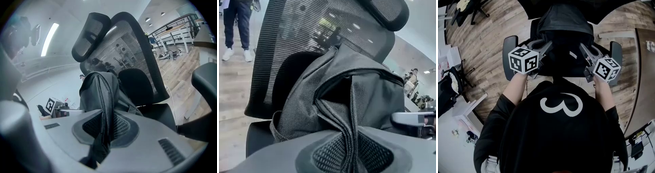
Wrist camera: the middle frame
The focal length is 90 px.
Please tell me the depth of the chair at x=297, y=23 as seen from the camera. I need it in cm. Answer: 20.3 cm.
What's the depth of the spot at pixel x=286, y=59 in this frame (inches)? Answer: 8.9 in.
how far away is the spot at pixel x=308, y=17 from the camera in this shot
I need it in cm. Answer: 20.6 cm.
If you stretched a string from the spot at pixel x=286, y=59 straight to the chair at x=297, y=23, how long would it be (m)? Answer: 0.097 m.
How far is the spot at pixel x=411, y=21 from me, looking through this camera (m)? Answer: 1.716 m.
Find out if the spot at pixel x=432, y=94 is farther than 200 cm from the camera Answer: Yes.
